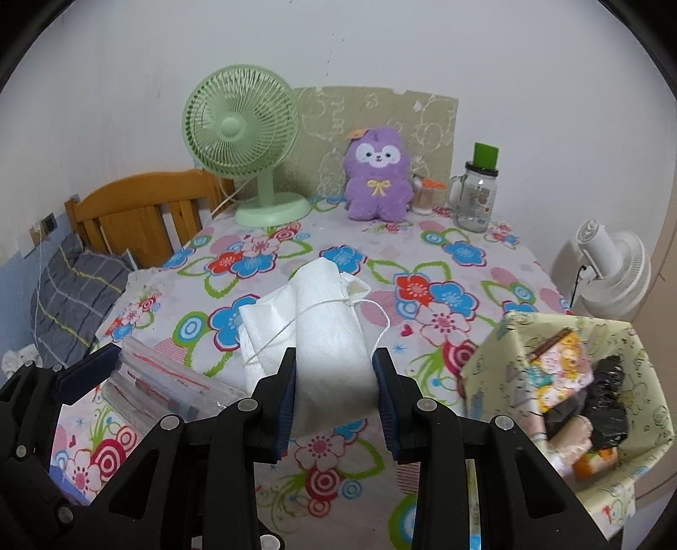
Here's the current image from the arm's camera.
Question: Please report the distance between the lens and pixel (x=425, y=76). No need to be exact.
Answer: 41 centimeters

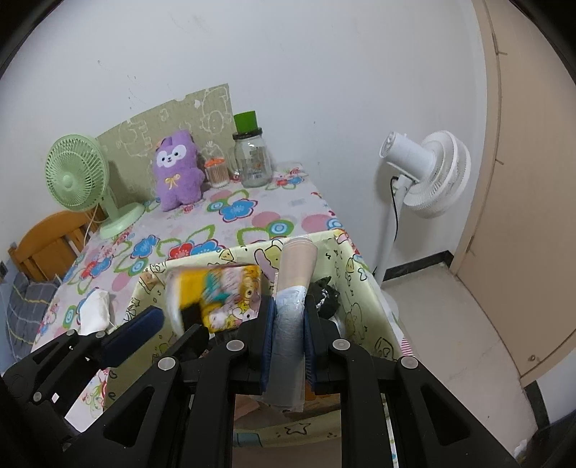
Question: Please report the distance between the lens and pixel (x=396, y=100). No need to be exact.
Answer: 55 centimeters

